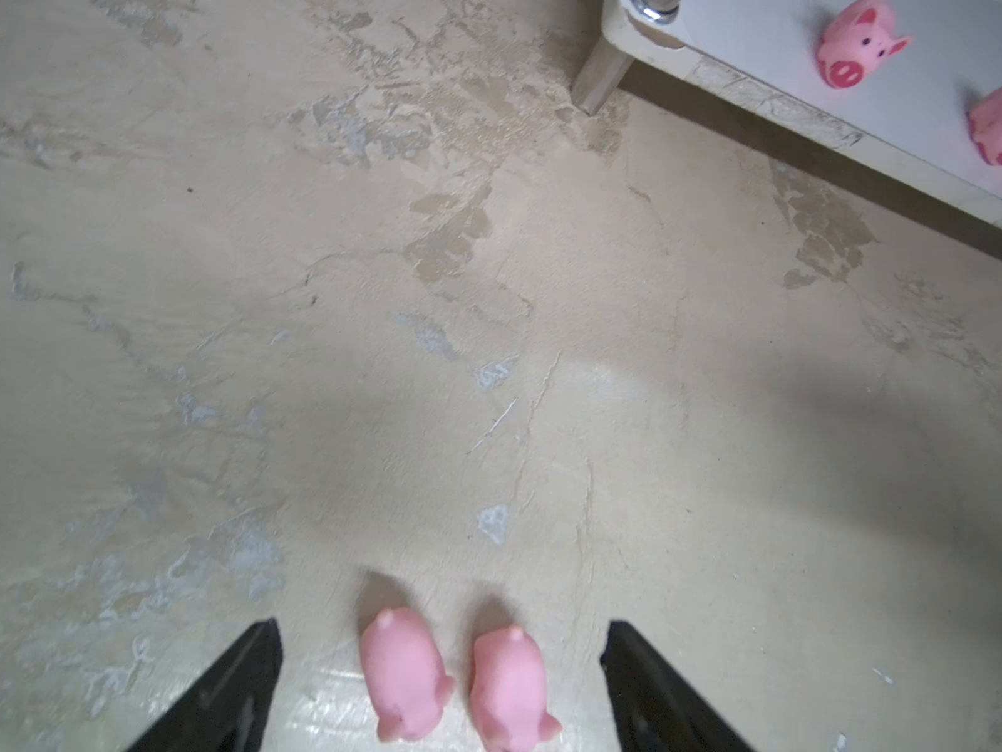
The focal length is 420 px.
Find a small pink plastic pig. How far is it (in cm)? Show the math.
Pixel: (514, 722)
Edge pixels: (470, 702), (545, 681)
Span in the image = sqrt((545 - 470)^2 + (702 - 681)^2) = 78 px
Physical span ≈ 3.2 cm
Depth = focal length * physical span / span in the image = 420 * 3.2 / 78 = 17.2 cm
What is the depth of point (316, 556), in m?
0.185
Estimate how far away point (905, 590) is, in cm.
26.2
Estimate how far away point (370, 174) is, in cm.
23.4
